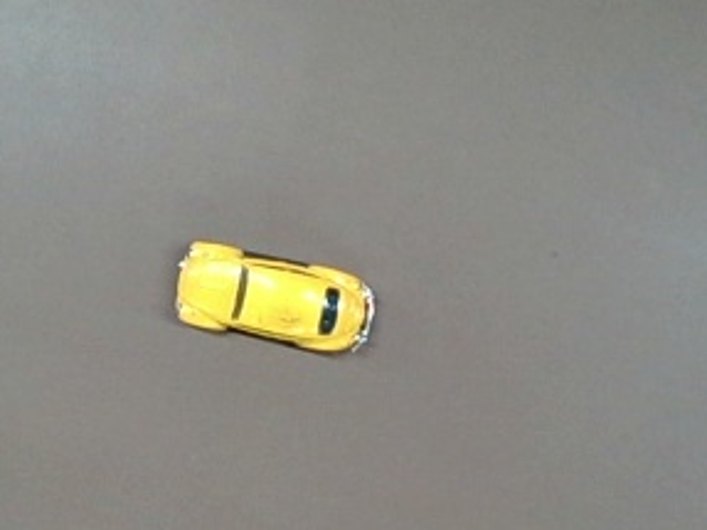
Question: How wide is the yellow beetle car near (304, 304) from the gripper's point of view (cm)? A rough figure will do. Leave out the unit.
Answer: 4

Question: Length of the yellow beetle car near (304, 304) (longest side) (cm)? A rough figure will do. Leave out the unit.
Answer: 11

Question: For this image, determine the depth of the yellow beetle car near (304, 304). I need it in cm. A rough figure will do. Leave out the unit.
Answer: 51

